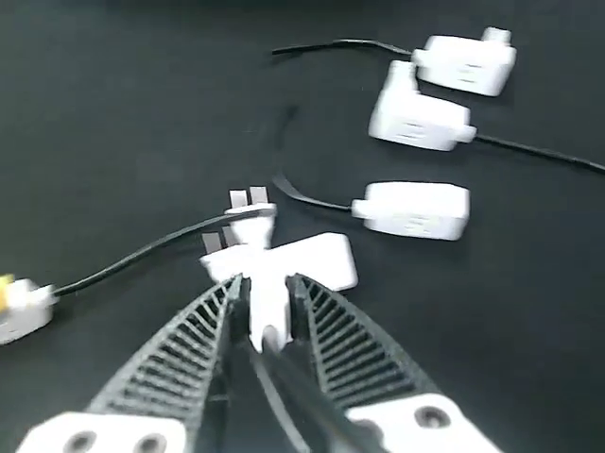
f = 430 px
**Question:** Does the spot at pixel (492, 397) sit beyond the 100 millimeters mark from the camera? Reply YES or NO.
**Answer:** YES

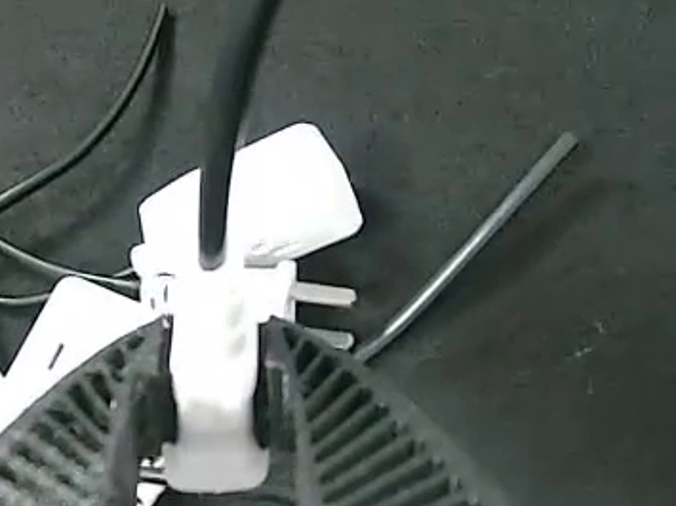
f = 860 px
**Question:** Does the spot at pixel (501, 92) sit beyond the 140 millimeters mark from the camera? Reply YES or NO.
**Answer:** YES

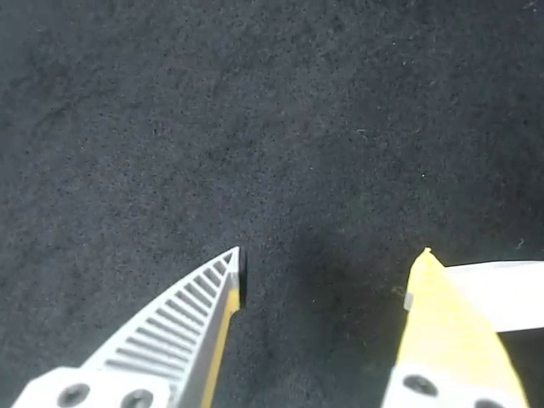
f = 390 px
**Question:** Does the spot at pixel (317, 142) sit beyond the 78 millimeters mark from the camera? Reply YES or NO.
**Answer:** YES

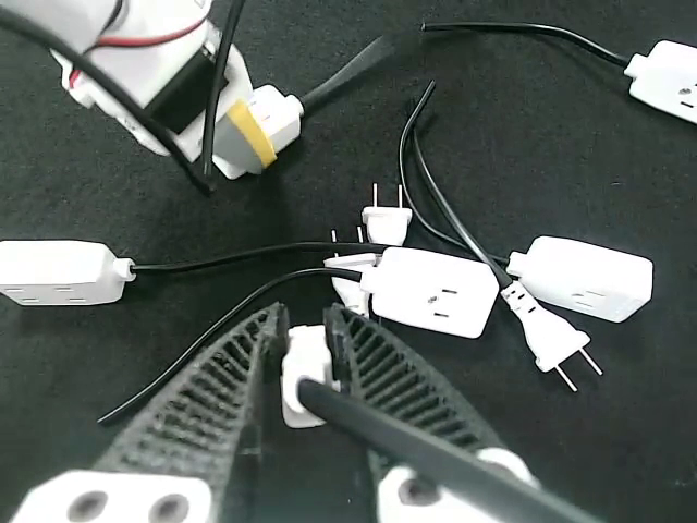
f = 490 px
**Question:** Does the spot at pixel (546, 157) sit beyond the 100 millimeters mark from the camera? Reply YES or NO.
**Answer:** YES

